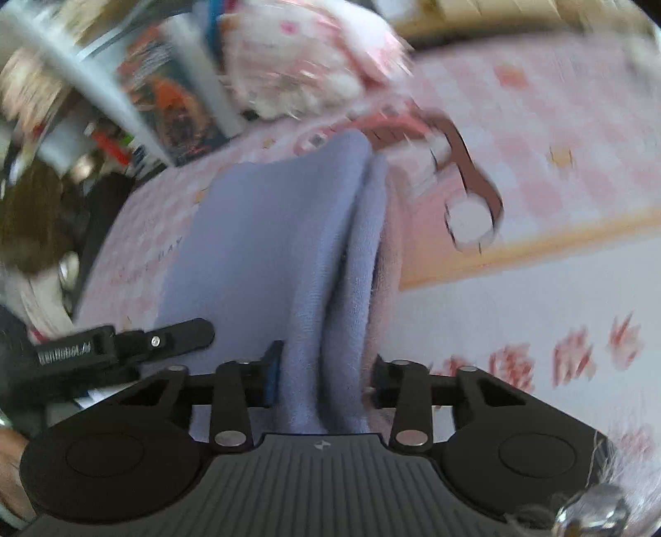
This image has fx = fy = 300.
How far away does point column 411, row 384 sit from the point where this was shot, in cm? 8.0
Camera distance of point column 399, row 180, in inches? 9.0
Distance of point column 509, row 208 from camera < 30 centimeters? Yes
